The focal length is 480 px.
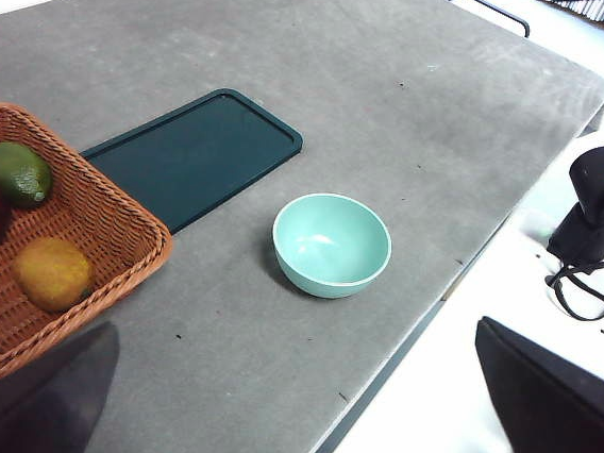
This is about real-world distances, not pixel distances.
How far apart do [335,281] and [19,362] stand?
0.947 ft

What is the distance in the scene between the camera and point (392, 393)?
0.447m

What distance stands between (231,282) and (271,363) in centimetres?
9.6

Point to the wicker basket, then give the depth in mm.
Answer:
(121, 232), 468 mm

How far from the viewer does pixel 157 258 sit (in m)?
0.426

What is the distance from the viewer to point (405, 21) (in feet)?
3.080

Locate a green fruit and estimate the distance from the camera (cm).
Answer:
(16, 171), 46.8 cm

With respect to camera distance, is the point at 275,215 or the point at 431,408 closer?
the point at 431,408

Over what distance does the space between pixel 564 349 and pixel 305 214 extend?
298 mm

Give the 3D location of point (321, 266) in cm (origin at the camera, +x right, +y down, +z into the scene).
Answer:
(2.1, 4.3, 52.1)

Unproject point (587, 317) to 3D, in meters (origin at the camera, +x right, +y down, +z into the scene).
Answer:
(0.307, 0.098, 0.525)

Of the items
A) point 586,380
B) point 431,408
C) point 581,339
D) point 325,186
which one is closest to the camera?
point 586,380

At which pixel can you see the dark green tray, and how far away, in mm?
(195,154), 605 mm

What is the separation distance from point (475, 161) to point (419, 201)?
134 mm

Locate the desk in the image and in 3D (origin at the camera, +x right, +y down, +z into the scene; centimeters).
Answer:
[376,77], at (12.4, -24.7, 79.3)

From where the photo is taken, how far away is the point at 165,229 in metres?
0.446

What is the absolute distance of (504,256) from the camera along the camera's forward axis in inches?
22.41

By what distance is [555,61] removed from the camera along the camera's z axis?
0.918m

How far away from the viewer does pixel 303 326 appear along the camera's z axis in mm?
473

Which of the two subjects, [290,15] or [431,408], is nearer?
[431,408]

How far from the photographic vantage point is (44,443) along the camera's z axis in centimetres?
9.3
